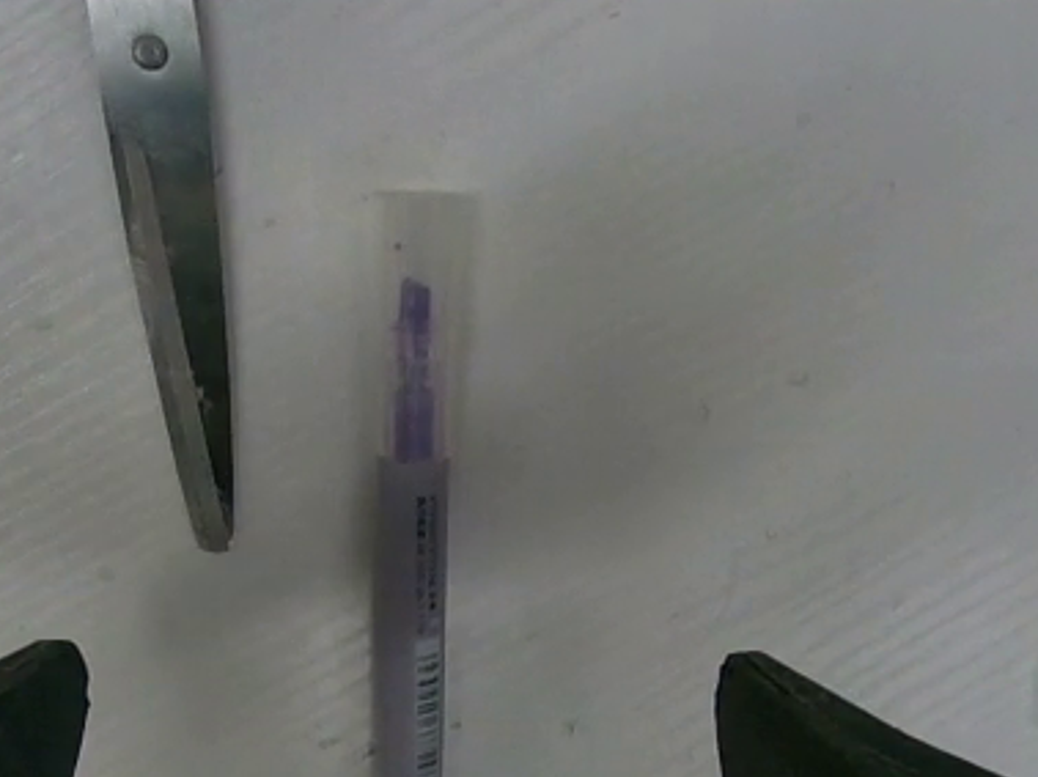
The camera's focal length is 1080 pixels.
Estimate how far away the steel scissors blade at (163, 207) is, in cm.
14.9
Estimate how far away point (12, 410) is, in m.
0.156
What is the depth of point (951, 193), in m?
0.168
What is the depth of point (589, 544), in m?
0.179
